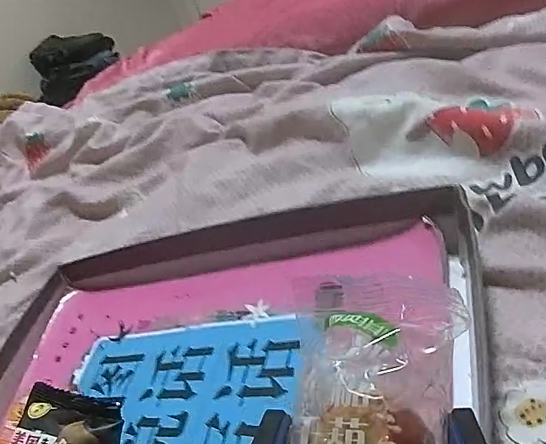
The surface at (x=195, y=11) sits three hundred twenty-five centimetres from the camera.
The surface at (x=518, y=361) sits seventeen centimetres from the camera.
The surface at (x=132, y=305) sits thirty-two centimetres from the camera.
